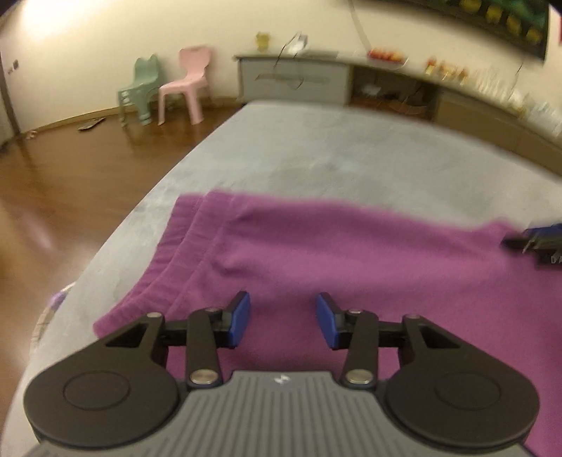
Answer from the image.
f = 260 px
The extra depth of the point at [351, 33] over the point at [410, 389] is 1.21 m.
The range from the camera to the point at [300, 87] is 1.31 m.
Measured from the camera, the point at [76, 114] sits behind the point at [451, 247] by 2.06 m.
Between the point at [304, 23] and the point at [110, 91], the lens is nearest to the point at [304, 23].
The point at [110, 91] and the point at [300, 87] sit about 2.12 m from each other.
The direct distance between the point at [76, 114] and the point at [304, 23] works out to 2.92 m.
